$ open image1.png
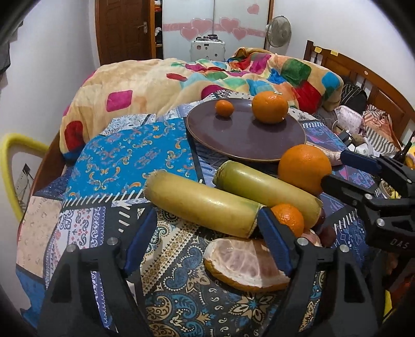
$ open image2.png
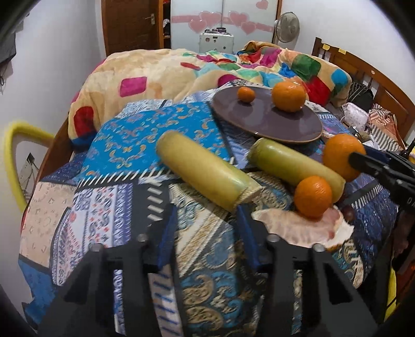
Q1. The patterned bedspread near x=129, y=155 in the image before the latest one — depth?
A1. 208 mm

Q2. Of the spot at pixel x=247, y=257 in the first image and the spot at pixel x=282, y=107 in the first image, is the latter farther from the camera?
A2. yes

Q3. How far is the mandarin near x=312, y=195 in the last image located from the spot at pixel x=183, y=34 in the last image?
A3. 2050 mm

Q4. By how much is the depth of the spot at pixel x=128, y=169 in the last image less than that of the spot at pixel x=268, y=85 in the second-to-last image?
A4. 373 mm

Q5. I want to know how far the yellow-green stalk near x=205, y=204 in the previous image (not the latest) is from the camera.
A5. 126 mm

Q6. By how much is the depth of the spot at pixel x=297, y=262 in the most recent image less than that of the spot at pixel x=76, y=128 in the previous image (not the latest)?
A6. 339 mm

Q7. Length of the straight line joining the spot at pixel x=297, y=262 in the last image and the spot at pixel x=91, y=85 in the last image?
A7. 679 mm

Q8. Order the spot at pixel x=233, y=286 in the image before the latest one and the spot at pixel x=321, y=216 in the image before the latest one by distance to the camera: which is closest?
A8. the spot at pixel x=233, y=286 in the image before the latest one

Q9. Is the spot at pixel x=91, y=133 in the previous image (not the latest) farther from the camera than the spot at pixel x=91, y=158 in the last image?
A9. yes

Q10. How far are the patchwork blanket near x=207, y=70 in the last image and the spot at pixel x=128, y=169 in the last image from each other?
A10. 400 mm

